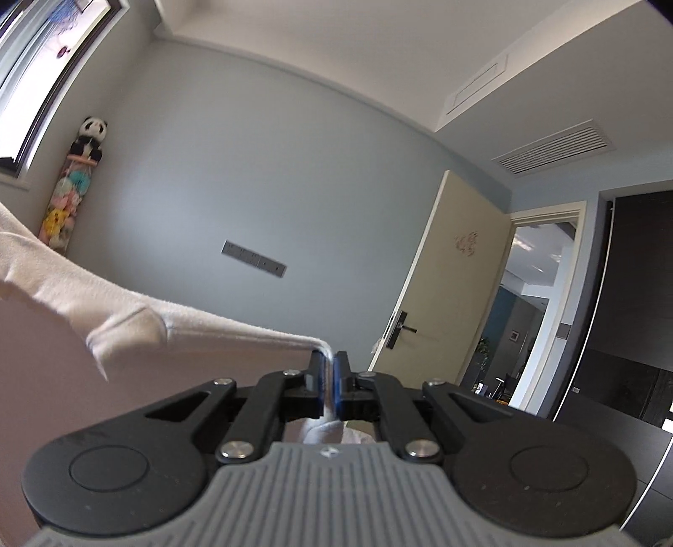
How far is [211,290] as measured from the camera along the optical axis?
1.97 meters

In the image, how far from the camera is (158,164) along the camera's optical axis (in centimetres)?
186.7

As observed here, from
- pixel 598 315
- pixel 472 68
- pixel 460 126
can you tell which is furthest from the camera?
pixel 460 126

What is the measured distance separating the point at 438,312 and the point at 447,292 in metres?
0.15

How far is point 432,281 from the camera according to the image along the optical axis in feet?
6.80

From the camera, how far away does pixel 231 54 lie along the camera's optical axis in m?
1.94

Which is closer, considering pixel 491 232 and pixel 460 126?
pixel 460 126

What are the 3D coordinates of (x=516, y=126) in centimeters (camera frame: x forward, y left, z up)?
(160.1, -113.8, 94.0)

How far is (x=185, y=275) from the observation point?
1.93 m

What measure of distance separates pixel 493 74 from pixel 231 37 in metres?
1.91

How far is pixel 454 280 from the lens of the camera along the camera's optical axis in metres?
2.13

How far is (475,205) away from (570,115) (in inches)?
41.20

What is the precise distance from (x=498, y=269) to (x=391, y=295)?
0.95 m

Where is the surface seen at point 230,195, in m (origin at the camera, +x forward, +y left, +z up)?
(1.993, 0.706, 0.530)

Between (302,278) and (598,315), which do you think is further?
(302,278)

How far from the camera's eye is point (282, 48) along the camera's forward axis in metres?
1.93

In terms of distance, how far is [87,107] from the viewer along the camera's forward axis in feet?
4.98
